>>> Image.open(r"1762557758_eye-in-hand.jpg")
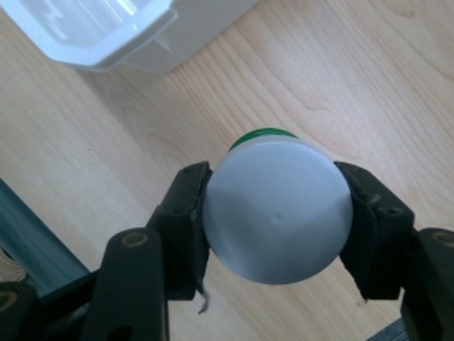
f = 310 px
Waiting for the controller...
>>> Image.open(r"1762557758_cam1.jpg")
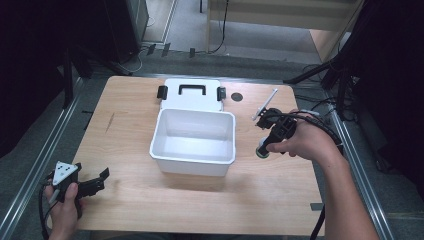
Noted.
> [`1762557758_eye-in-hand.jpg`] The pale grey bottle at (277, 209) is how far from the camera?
roughly 8.0 centimetres
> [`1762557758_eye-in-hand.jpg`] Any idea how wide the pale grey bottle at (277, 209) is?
roughly 3.9 centimetres
